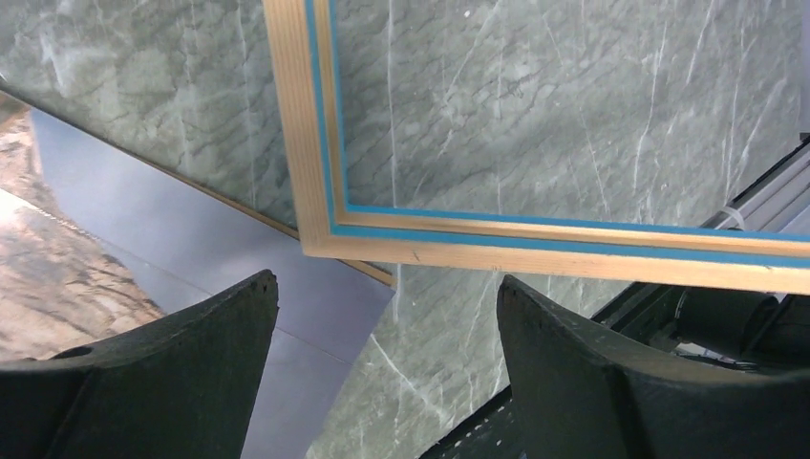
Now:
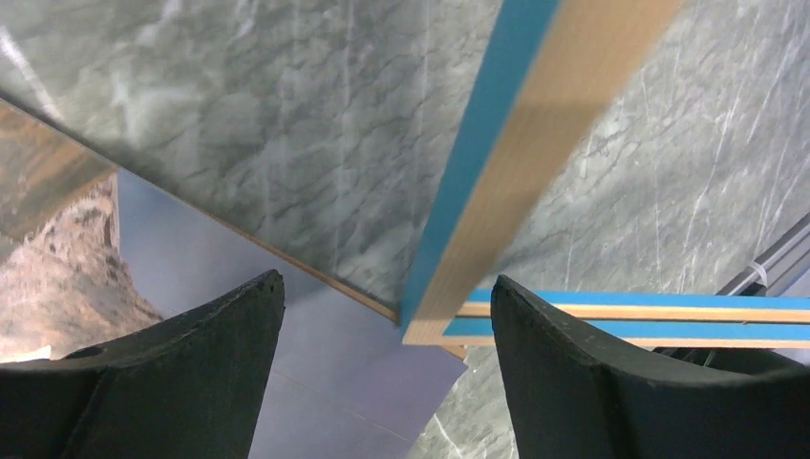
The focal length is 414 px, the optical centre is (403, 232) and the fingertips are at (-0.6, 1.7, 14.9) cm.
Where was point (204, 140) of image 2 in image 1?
[123, 89]
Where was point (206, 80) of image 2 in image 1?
[118, 40]
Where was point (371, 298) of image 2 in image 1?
[293, 229]
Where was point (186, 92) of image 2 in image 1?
[102, 50]
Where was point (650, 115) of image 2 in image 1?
[564, 57]
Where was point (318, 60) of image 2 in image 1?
[214, 20]
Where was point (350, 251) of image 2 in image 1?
[266, 184]
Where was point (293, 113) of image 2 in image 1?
[197, 65]
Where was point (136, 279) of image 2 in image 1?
[60, 202]
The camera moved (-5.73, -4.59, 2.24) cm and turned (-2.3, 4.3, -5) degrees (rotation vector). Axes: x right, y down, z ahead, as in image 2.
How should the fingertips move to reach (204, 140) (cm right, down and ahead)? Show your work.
Same point in image 1: (123, 89)
Lens distortion: small
With the camera's turn undone = (123, 89) rotated by (2.3, -4.3, 5) degrees = (86, 34)
Parallax in x = 86 − 204 = -118 px
Pixels from centre = 86 − 403 = -317 px
Depth = (focal length × move right − pixels from centre × move ahead) / parallax = (414 × (-5.73) − (-317) × 2.24) / (-118) = (-2372.22 − (-710.08)) / (-118) = -1662.14 / (-118) = 14.1 cm
Right of the camera = (x − centre x) × depth / focal length = (204 − 403) × 14.1 / 414 = -6.8 cm
Down from the camera = (y − centre y) × depth / focal length = (140 − 232) × 14.1 / 414 = -3.1 cm
Offset = (right, down, depth) − fingertips = (-6.8, -3.1, 14.1) − (-0.6, 1.7, 14.9) = (-6.2, -4.8, -0.8) cm
Between the fingers? no
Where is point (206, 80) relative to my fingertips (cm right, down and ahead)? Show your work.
Same point in image 1: (118, 40)
Lens distortion: small
With the camera's turn undone = (118, 40) rotated by (2.3, -4.3, 5) degrees = (83, -20)
Parallax in x = 83 − 206 = -123 px
Pixels from centre = 83 − 403 = -320 px
Depth = (focal length × move right − pixels from centre × move ahead) / parallax = (414 × (-5.73) − (-320) × 2.24) / (-123) = (-2372.22 − (-716.8)) / (-123) = -1655.42 / (-123) = 13.5 cm
Right of the camera = (x − centre x) × depth / focal length = (206 − 403) × 13.5 / 414 = -6.4 cm
Down from the camera = (y − centre y) × depth / focal length = (80 − 232) × 13.5 / 414 = -5.0 cm
Offset = (right, down, depth) − fingertips = (-6.4, -5.0, 13.5) − (-0.6, 1.7, 14.9) = (-5.8, -6.7, -1.4) cm
Between the fingers? no
